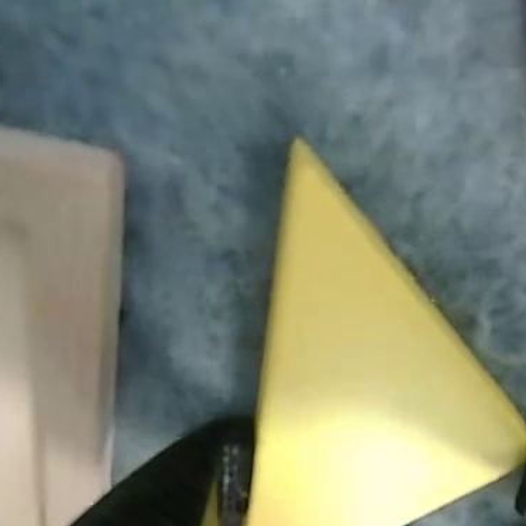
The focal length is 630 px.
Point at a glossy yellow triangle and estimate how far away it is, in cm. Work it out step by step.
Location: (346, 372)
Opposite edges: (262, 369), (509, 400)
Size in the image = sqrt((509 - 262)^2 + (400 - 369)^2) = 249 px
Physical size ≈ 4.0 cm
Depth = focal length * physical size / size in the image = 630 * 4.0 / 249 = 10.1 cm
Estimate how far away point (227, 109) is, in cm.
8.2
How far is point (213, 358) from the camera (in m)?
0.106
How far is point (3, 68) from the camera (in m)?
0.080
